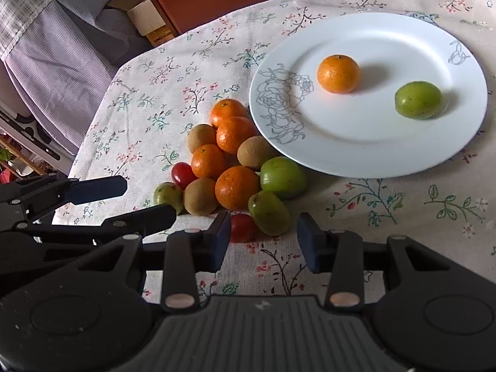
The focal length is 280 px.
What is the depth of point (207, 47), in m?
0.364
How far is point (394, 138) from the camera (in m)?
0.183
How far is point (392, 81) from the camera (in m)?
0.214
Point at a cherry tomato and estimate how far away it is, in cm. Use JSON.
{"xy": [243, 224], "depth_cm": 18.0}
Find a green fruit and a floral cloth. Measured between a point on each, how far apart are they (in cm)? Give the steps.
Green fruit: pixel (283, 177), depth ~ 18.2 cm
Floral cloth: pixel (488, 208), depth ~ 13.5 cm
Offset in the image plane ~ 13.3 cm
Depth offset = 18.2 - 13.5 = 4.7 cm
Straight-line distance = sqrt(offset in the image plane**2 + depth offset**2) = sqrt(13.3**2 + 4.7**2) = 14.1 cm
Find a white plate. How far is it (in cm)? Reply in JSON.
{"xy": [354, 134], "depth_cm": 19.7}
